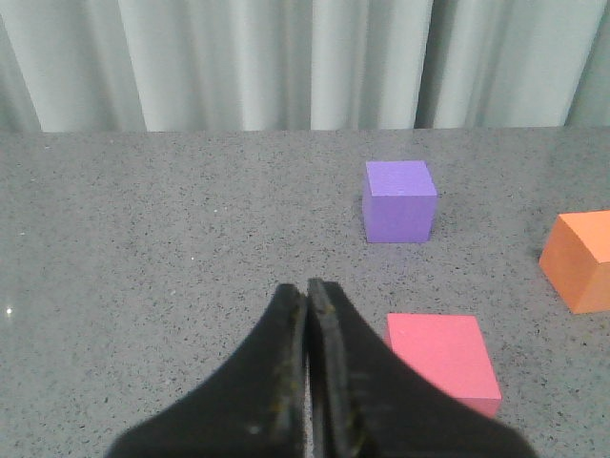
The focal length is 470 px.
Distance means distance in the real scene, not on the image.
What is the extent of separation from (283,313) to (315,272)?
0.339 meters

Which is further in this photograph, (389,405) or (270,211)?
(270,211)

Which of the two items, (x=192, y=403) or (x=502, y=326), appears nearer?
(x=192, y=403)

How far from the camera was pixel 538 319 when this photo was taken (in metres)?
0.393

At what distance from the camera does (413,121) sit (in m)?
0.660

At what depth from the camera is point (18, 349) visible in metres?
0.375

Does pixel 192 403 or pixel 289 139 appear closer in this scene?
pixel 192 403

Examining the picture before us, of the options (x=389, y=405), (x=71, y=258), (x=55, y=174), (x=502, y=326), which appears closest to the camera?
(x=389, y=405)

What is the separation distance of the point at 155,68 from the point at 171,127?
0.087 m

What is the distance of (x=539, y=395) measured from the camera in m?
0.340

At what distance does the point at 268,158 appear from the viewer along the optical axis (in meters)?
0.598

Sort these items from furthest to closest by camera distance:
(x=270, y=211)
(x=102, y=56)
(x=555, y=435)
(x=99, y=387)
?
(x=102, y=56)
(x=270, y=211)
(x=99, y=387)
(x=555, y=435)

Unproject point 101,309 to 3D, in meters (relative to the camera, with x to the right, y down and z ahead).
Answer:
(-0.176, 0.088, 0.407)

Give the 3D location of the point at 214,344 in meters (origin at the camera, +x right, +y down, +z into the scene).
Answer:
(-0.073, 0.110, 0.376)

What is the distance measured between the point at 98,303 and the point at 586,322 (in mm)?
414

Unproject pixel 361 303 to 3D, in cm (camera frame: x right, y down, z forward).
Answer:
(4.9, 8.3, 40.6)

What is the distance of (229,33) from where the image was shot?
597 millimetres

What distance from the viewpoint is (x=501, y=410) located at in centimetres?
33.1

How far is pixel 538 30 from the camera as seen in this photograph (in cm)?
60.1

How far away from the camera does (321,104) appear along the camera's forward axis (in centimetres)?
64.1

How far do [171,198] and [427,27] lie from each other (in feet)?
1.223

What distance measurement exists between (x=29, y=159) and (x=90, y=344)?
33.2 cm

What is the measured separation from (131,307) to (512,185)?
42.8 cm
